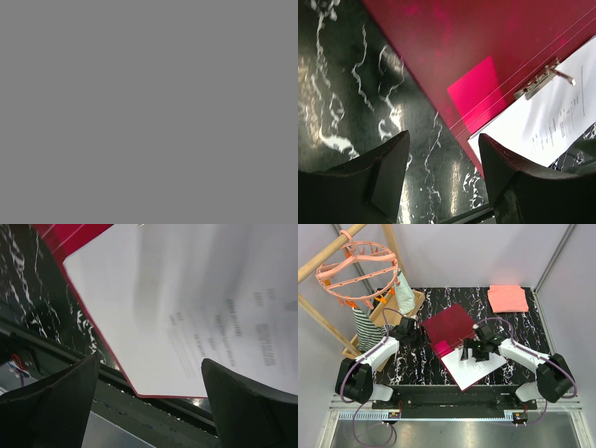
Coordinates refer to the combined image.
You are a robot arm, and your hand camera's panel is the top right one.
The gripper's remaining advance to be level with the folder near 484,41 is 12.9 cm.
The forward distance from the fingertips along the gripper's pointing direction to the bright pink pocket near 478,92 is 9.7 cm.
The distance separating the metal clip near 542,79 from the fingertips is 21.9 cm.
Relative to the gripper, the folder near 484,41 is on the right.
